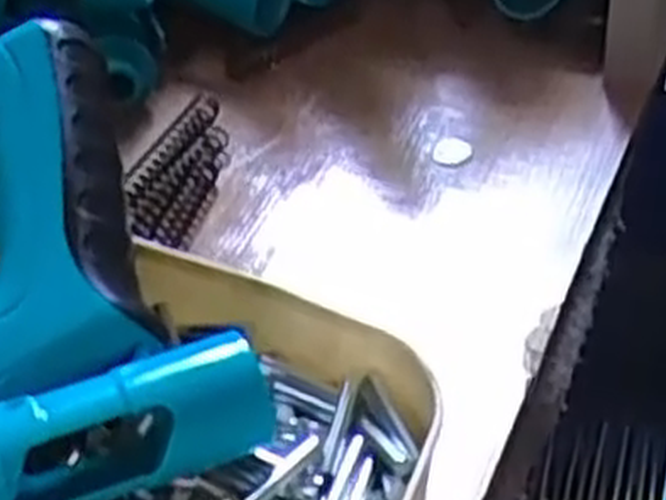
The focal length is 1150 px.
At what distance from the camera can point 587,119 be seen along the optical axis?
0.455 meters

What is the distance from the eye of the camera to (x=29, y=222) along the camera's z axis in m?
0.290

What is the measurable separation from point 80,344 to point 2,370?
0.019 m

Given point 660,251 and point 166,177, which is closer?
point 166,177

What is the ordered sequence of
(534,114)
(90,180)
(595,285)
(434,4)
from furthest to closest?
(434,4)
(534,114)
(595,285)
(90,180)

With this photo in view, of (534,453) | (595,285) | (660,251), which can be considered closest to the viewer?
(534,453)

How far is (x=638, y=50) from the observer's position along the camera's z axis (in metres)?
0.735

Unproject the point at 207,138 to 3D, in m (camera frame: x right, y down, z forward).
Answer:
(-0.049, -0.044, 0.453)

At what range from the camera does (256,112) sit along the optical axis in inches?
19.04

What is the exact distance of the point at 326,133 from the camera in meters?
0.471

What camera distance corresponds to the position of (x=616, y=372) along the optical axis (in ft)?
2.835

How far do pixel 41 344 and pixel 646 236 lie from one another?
1.746 ft

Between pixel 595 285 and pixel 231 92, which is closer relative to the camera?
pixel 595 285

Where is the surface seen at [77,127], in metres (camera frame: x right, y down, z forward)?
(-0.068, -0.032, 0.303)

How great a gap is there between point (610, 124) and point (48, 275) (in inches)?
9.82

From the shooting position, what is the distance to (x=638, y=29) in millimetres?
713

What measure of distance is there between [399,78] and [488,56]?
0.041 meters

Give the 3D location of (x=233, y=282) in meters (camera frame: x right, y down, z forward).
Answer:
(-0.027, 0.009, 0.306)

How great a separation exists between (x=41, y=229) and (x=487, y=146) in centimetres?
21.6

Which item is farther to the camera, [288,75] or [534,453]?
[288,75]

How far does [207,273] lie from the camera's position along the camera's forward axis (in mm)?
309

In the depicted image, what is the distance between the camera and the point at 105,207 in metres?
0.298

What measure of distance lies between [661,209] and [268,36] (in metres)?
0.320
